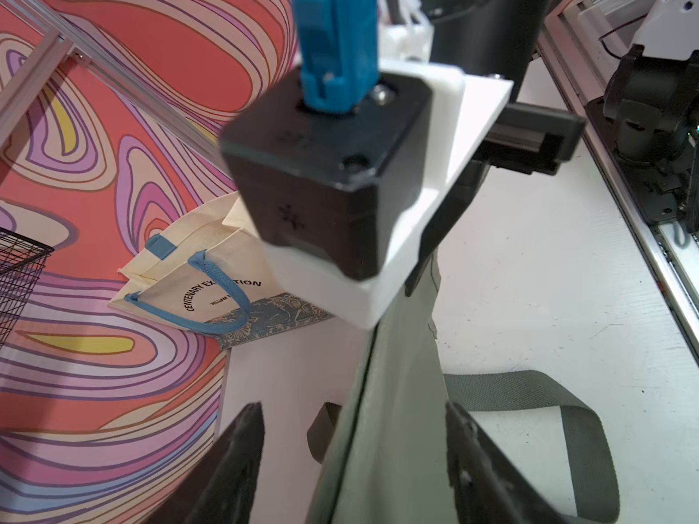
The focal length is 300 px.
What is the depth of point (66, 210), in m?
0.506
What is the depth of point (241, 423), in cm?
8.3
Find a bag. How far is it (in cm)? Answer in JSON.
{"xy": [180, 297], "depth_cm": 50.6}
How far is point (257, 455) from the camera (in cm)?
8.8
